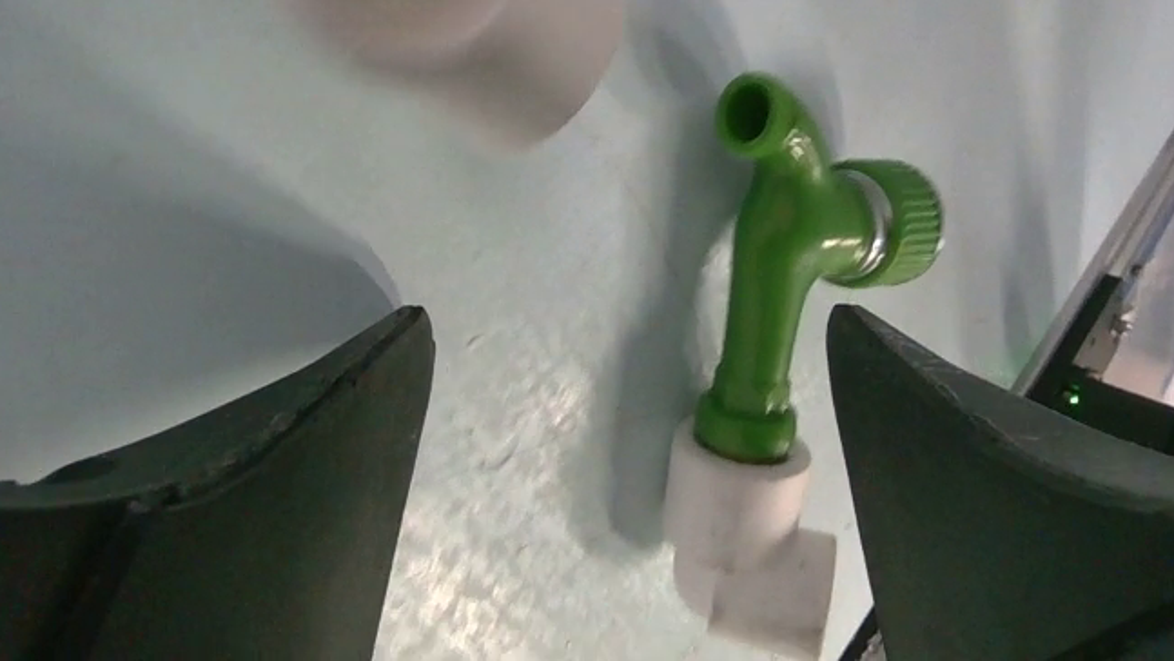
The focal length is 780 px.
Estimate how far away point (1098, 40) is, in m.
0.385
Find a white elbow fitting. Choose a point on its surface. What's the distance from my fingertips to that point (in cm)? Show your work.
Where the fingertips would meet: pixel (629, 320), depth: about 14.9 cm
White elbow fitting: pixel (752, 562), depth: about 19.7 cm
Forward = object depth - fingertip depth = 19.7 - 14.9 = 4.8 cm
Right of the fingertips: about 3.0 cm
Down from the fingertips: about 6.7 cm
Straight-line distance = sqrt(forward^2 + right^2 + down^2) = sqrt(4.8^2 + 3.0^2 + 6.7^2) = 8.8 cm
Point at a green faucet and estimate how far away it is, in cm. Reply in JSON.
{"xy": [837, 220], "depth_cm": 19.9}
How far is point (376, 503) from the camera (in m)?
0.118
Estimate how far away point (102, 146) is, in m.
0.111
